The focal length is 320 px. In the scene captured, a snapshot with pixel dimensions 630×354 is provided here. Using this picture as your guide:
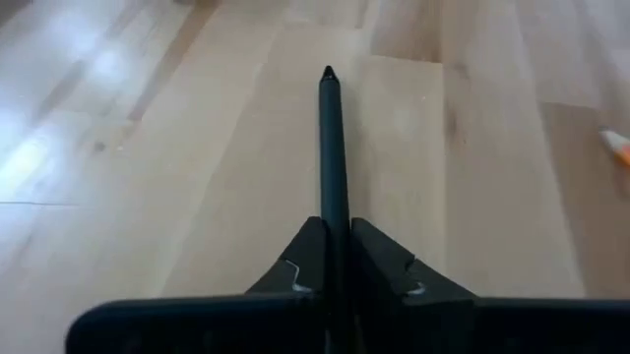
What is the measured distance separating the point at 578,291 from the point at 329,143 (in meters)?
0.095

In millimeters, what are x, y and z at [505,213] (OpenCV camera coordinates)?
(69, 13, 116)

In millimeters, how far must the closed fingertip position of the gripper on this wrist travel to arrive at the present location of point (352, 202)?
13

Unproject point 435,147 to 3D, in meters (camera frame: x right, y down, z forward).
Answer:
(0.049, -0.014, 0.132)

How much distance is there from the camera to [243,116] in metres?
0.140

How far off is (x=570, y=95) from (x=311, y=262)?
0.505 feet

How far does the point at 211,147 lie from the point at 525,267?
4.88 inches

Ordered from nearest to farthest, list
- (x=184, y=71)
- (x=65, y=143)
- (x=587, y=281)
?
(x=587, y=281), (x=65, y=143), (x=184, y=71)

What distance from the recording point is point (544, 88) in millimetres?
151

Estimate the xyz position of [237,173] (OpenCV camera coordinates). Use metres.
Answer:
(-0.031, -0.002, 0.124)

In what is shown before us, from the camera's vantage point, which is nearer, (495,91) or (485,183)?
(485,183)

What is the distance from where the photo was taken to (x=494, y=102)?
0.478 feet

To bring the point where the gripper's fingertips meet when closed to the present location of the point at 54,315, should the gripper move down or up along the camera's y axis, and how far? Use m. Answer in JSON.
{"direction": "down", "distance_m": 0.023}

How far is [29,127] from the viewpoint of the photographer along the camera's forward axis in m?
0.137

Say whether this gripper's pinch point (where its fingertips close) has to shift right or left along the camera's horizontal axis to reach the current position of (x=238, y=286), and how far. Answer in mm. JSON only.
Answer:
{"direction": "left", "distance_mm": 35}

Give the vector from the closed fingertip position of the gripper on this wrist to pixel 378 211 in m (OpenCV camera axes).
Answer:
(0.012, -0.007, 0.005)

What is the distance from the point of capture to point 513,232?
11.3 centimetres

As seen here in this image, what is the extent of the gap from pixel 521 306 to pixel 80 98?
18.1 centimetres

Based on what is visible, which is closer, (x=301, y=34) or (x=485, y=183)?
(x=485, y=183)

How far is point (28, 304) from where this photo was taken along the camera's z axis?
0.099 meters

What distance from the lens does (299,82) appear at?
0.151 metres

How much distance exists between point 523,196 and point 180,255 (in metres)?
0.127

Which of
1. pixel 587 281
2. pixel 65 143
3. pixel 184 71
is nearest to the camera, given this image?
pixel 587 281

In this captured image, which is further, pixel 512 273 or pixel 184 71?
pixel 184 71

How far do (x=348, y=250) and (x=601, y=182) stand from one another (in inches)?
4.28

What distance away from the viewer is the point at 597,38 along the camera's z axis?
6.71 inches

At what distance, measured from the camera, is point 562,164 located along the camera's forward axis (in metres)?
0.128
